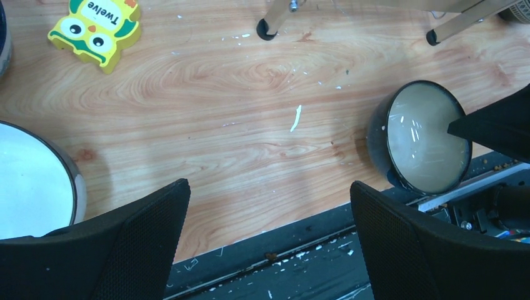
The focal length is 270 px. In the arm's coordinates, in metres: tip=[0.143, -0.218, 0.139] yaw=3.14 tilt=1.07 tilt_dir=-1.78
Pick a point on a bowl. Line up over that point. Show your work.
Bowl: at (420, 156)
Where the gripper would land: (224, 190)
Offset right in the picture ≈ 0.202 m
Offset up in the picture ≈ 0.039 m
Picture right, in the arm's axes = (cos(yaw), sin(yaw)) = (cos(3.14), sin(3.14)) = (-1.000, 0.002)
Picture up, in the arm's axes = (-sin(yaw), cos(yaw)) = (-0.002, -1.000)
Move = offset right * picture right + offset up * picture up = 0.202 * (-1.000, 0.002) + 0.039 * (-0.002, -1.000) = (-0.202, -0.039) m
Target = tip + move = (0.143, -0.218) + (-0.202, -0.039) = (-0.059, -0.257) m
Length of the move = sqrt((-0.202)^2 + (-0.039)^2) = 0.206 m
Lined up before the move (within 0.02 m)? 0.206 >= 0.02, so no
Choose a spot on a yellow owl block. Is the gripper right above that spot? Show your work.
Yellow owl block: at (98, 30)
Where the gripper would land: (224, 190)
Offset right in the picture ≈ -0.119 m
Offset up in the picture ≈ 0.133 m
Picture right, in the arm's axes = (cos(yaw), sin(yaw)) = (cos(3.14), sin(3.14)) = (-1.000, 0.002)
Picture up, in the arm's axes = (-sin(yaw), cos(yaw)) = (-0.002, -1.000)
Move = offset right * picture right + offset up * picture up = -0.119 * (-1.000, 0.002) + 0.133 * (-0.002, -1.000) = (0.119, -0.133) m
Target = tip + move = (0.143, -0.218) + (0.119, -0.133) = (0.262, -0.351) m
Length of the move = sqrt(0.119^2 + (-0.133)^2) = 0.178 m
Lined up (within 0.02 m)? 0.178 >= 0.02, so no
